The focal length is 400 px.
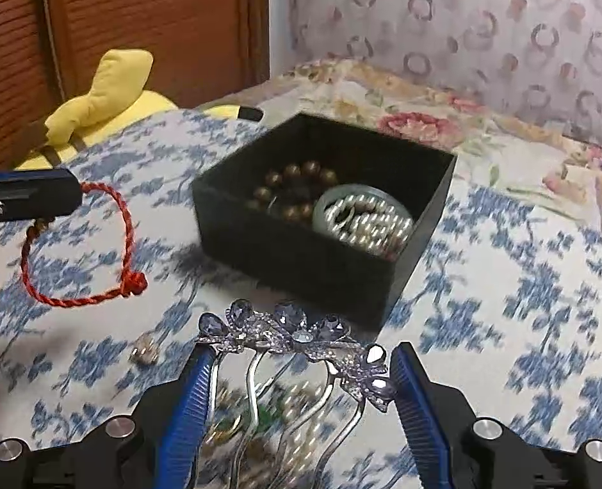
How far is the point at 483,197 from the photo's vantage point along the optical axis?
313 millimetres

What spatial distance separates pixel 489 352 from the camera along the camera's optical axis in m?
0.198

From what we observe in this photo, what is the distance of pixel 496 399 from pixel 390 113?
111.6cm

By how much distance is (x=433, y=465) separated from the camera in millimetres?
71

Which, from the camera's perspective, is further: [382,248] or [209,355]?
[382,248]

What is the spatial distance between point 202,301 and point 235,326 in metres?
0.115

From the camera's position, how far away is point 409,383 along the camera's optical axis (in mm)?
95

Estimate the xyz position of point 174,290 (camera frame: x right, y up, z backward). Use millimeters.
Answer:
(-79, -29, -236)

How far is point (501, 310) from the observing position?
0.221 metres

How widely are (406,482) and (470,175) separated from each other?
88.0 cm

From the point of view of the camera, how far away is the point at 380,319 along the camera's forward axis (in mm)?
200

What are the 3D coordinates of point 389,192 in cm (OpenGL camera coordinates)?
(6.7, 4.0, -29.1)

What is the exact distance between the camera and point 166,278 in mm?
243

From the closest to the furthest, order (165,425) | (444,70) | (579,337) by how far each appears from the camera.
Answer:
(165,425), (579,337), (444,70)

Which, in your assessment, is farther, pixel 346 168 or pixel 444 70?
pixel 444 70

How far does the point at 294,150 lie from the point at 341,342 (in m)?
0.218

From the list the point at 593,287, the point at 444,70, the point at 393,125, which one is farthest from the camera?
the point at 444,70

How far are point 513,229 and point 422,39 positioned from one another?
190.2cm

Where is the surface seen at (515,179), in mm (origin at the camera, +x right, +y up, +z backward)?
(549, 170, -898)

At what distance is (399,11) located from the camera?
1759mm

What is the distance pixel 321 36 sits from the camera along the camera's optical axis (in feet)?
6.732

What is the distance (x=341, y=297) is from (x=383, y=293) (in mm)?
27

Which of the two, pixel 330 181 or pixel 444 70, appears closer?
pixel 330 181
